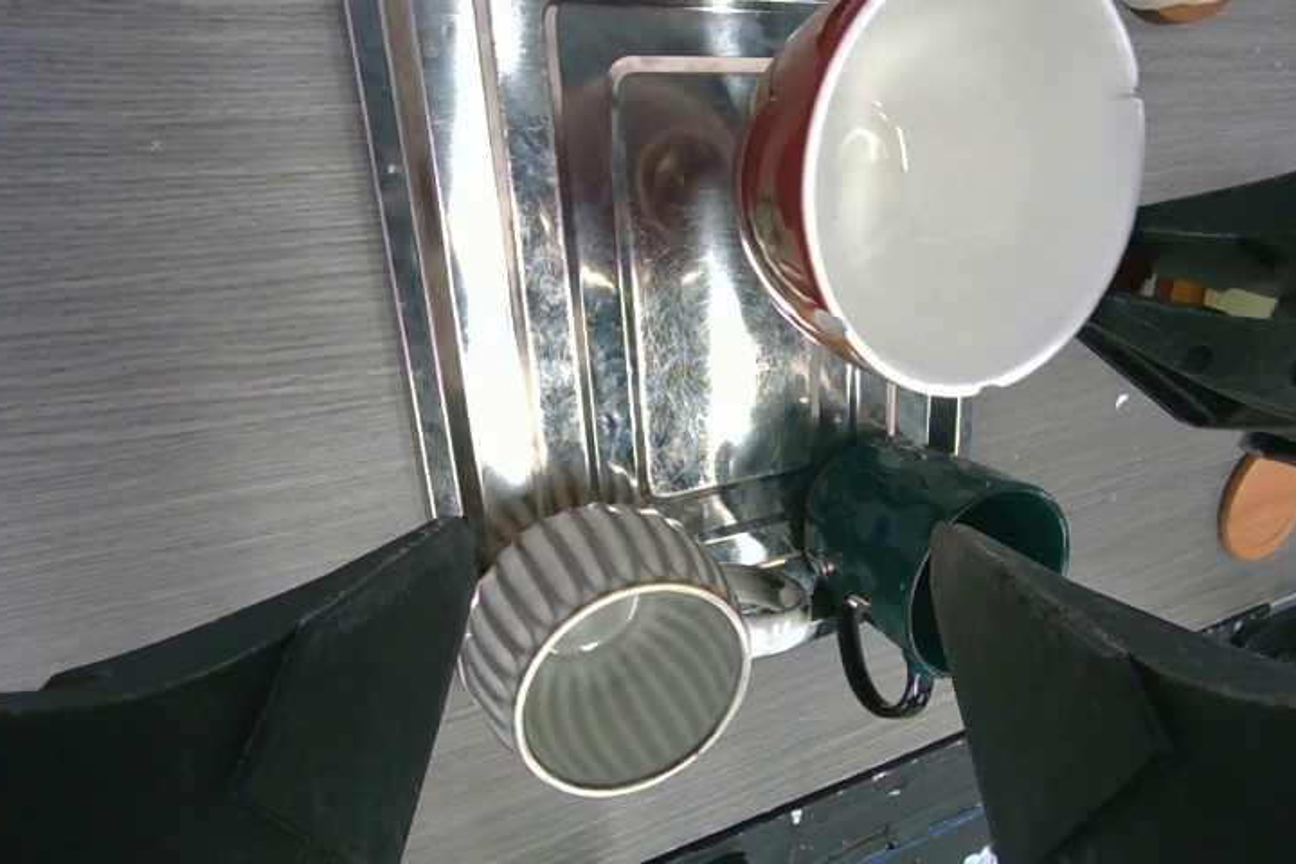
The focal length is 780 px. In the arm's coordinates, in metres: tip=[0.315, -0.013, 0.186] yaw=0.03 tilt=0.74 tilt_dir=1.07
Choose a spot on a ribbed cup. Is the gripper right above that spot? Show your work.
Ribbed cup: pixel (607, 666)
Going straight down, the gripper lands at: (519, 382)
Error right in the picture: about 0.024 m
Error up in the picture: about -0.117 m
Picture right, in the arm's axes = (cos(yaw), sin(yaw)) = (cos(0.03), sin(0.03)) = (1.000, 0.030)
Picture up, in the arm's axes = (-sin(yaw), cos(yaw)) = (-0.030, 1.000)
Move = error right * picture right + error up * picture up = 0.024 * (1.000, 0.030) + (-0.117) * (-0.030, 1.000) = (0.028, -0.116) m
Goal = tip + move = (0.315, -0.013) + (0.028, -0.116) = (0.343, -0.129) m
Distance to move = sqrt(0.028^2 + (-0.116)^2) = 0.119 m
Lined up (within 0.02 m)? 0.119 >= 0.02, so no
